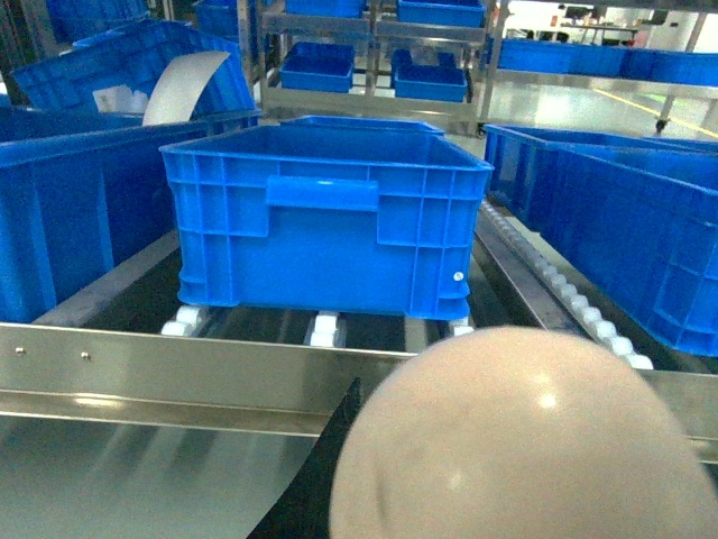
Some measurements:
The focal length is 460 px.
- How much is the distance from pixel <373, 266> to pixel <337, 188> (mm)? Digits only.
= 91
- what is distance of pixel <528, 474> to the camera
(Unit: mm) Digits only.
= 66
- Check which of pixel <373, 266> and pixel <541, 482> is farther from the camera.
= pixel <373, 266>
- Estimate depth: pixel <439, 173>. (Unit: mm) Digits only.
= 410
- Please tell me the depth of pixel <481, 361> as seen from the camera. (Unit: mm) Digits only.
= 80
